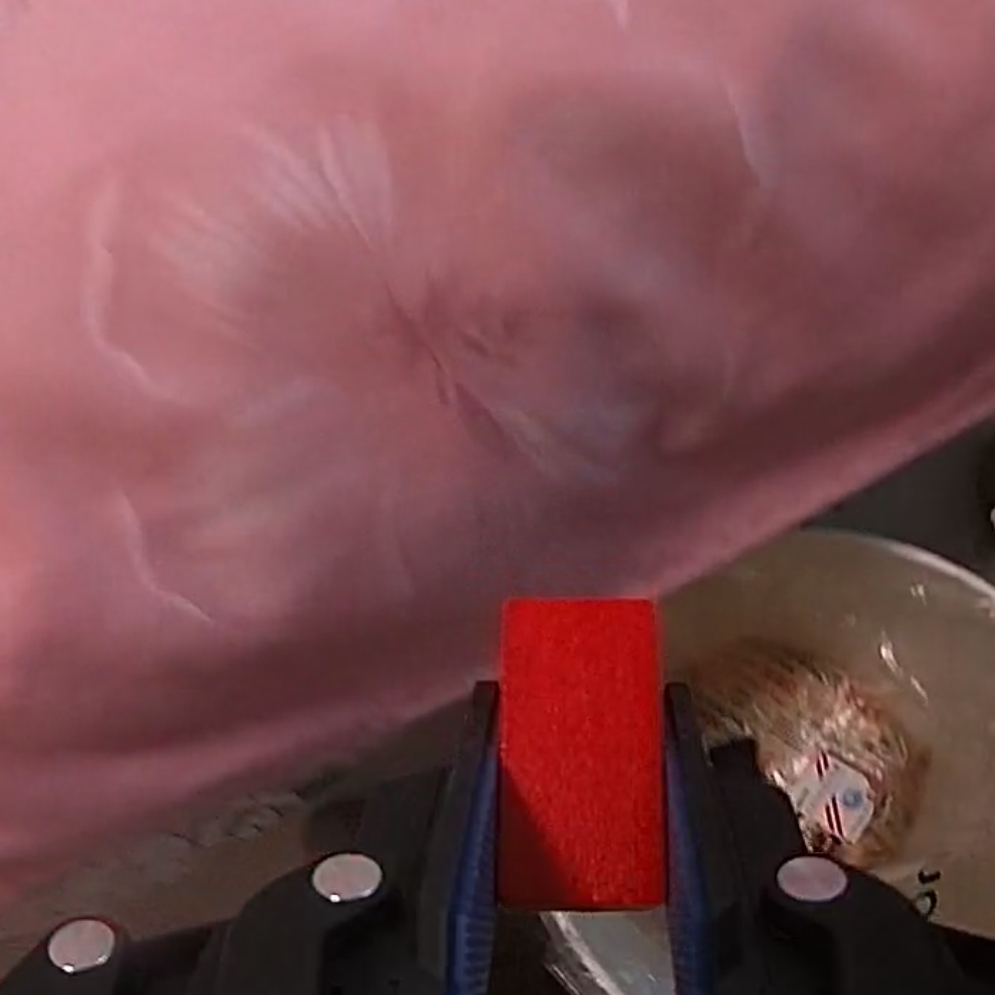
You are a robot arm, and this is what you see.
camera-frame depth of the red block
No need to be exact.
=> 10 cm
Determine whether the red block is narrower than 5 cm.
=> yes
